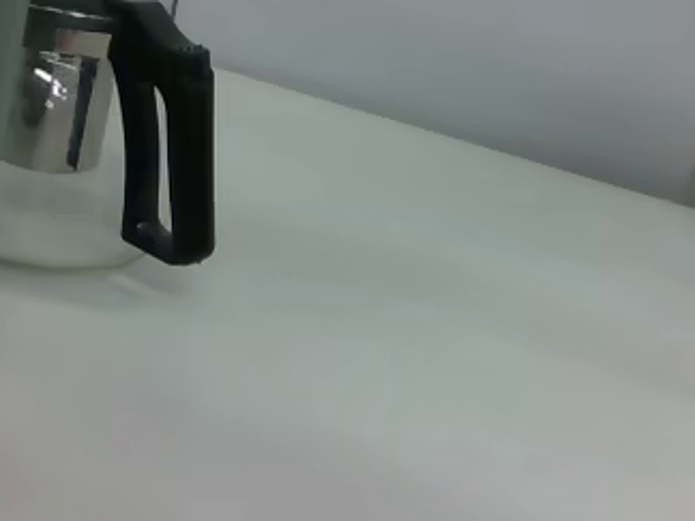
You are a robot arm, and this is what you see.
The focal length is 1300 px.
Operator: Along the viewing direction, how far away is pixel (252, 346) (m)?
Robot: The depth is 0.533m.
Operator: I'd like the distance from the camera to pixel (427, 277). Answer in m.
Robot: Roughly 0.652m from the viewpoint.
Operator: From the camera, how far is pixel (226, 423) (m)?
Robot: I'd say 0.469m.
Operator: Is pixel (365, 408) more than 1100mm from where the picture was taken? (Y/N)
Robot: N
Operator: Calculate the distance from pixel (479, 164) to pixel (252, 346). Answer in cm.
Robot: The distance is about 36.7cm.
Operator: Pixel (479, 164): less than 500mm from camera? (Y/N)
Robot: N
